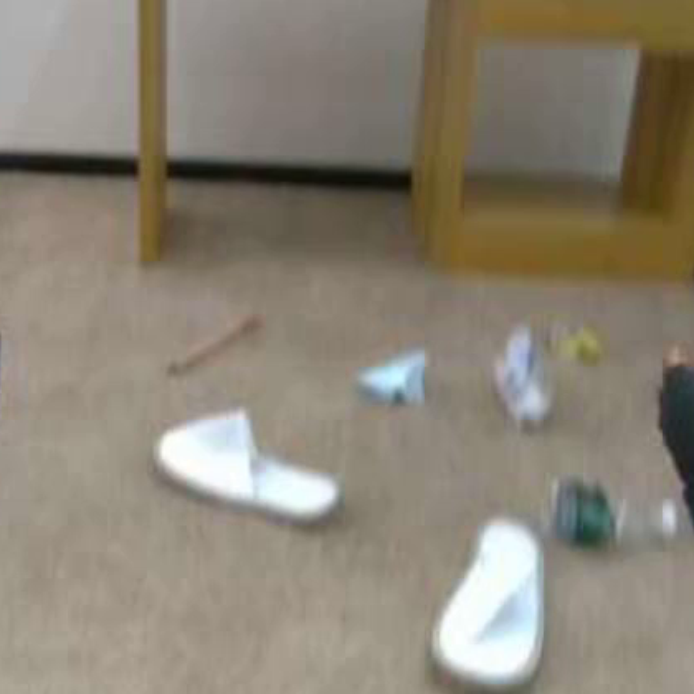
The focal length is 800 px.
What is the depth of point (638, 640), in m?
0.84
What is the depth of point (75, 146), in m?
2.13
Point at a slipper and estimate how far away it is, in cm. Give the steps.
Pixel: (209, 456)
Opposite edges: (164, 433), (338, 491)
Apparent size = sqrt((338 - 164)^2 + (491 - 433)^2) = 183 px
Actual size ≈ 23.3 cm
Depth = focal length * actual size / apparent size = 800 * 23.3 / 183 = 101.9 cm
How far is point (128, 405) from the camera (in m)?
1.18
